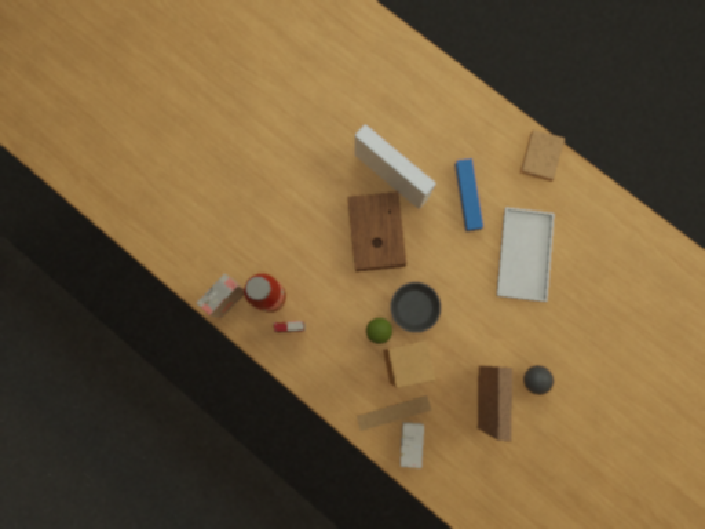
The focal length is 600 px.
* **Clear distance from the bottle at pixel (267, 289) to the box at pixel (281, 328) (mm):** 19
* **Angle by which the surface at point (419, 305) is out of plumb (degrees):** 90
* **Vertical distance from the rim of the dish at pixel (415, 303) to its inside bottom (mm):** 14
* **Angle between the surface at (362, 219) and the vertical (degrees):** 90
